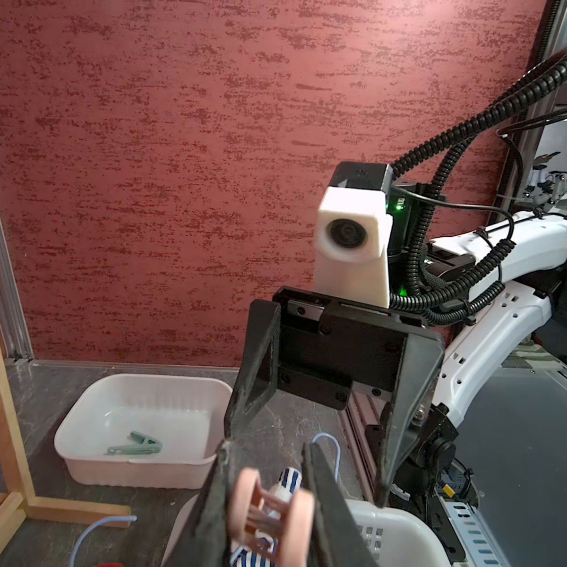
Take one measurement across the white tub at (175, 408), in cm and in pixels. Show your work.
Actual span ≈ 16.9 cm
Edges: (139, 486), (145, 375)
Apparent span = √((145 − 139)² + (486 − 375)²) = 111 px
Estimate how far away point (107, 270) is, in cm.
68.5
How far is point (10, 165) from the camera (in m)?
0.604
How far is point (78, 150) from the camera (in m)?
0.598
